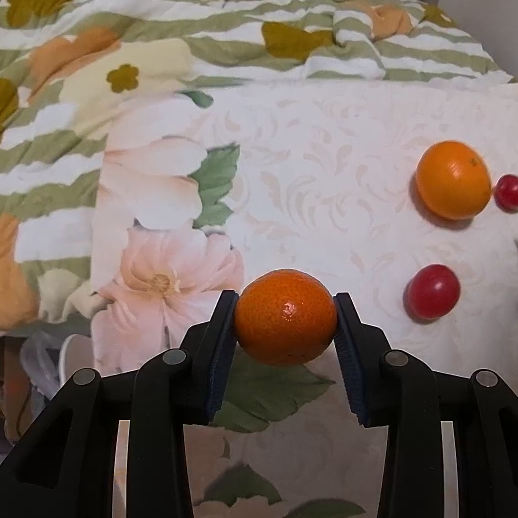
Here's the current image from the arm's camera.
- If the small red fruit at (434, 291) and the orange at (284, 318) traded places in a tray, with the orange at (284, 318) moving to where the small red fruit at (434, 291) is, which way in the image would the orange at (284, 318) move, left or right?
A: left B: right
- B
- Which is nearer the right edge of the frame, the small red fruit at (434, 291) or the orange at (284, 318)?
A: the orange B: the small red fruit
- B
- Under the convention that brightness falls off with distance from the lens in a depth image, which object shows up more brightly, the small red fruit at (434, 291) or the orange at (284, 318)?
A: the orange B: the small red fruit
- A
- In a depth map from this camera where larger values mean farther, would the orange at (284, 318) have a larger value than the small red fruit at (434, 291)?
A: yes B: no
- B
